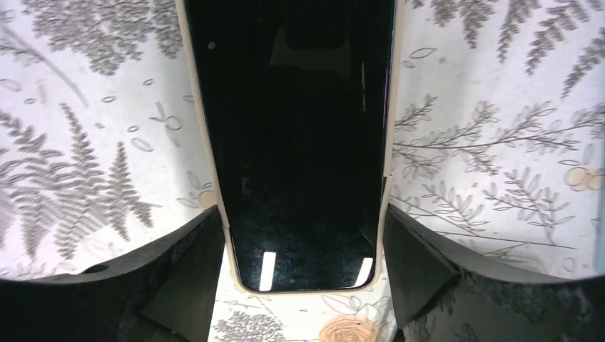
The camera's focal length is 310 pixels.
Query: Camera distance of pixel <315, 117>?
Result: ~11.7 cm.
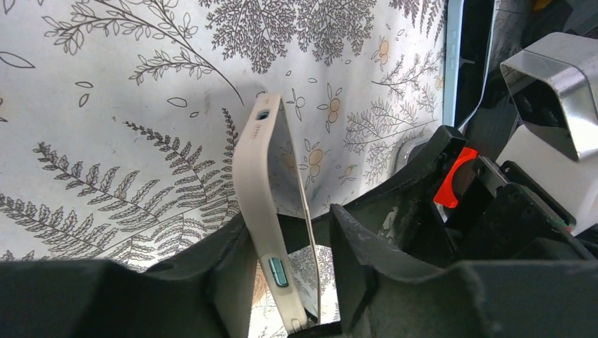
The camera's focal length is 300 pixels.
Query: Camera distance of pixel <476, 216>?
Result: ~17.8 cm.
